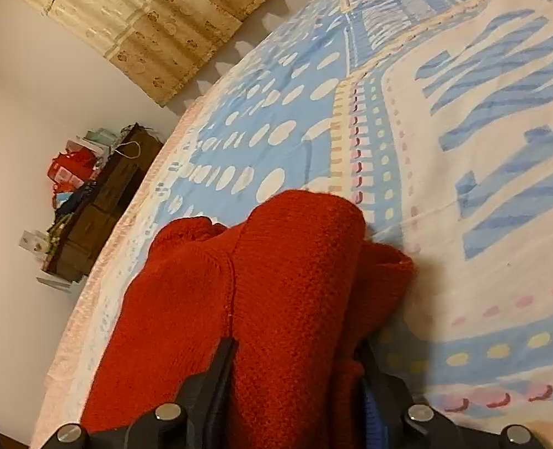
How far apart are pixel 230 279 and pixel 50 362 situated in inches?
91.94

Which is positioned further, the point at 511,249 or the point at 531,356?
the point at 511,249

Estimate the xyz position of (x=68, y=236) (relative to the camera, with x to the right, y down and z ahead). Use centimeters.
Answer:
(-121.0, 3.9, 170.5)

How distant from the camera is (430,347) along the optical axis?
3.87 inches

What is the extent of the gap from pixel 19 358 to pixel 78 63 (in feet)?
6.916

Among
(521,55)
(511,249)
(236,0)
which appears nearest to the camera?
(511,249)

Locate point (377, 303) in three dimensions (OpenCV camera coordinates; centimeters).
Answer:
(3.6, 2.7, 11.3)

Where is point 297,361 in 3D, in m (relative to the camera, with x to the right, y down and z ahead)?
(0.005, 0.037, 0.085)

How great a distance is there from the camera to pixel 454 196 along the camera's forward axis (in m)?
0.123

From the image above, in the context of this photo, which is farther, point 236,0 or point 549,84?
point 236,0

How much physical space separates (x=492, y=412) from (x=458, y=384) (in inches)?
0.59

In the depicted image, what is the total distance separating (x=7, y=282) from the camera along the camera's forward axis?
5.610 feet

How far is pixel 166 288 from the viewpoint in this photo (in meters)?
0.173

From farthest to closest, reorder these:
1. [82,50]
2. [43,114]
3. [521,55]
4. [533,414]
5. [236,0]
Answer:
[43,114] → [82,50] → [236,0] → [521,55] → [533,414]

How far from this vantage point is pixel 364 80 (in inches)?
9.50

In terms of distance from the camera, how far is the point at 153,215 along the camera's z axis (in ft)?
1.794

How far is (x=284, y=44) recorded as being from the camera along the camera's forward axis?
0.670 metres

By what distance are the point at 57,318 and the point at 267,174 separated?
2.301m

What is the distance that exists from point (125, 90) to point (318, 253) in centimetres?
260.3

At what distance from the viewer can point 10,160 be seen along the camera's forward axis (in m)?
2.008

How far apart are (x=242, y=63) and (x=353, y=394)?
3.543 feet

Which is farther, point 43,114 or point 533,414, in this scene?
point 43,114

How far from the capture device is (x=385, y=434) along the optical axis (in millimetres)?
64
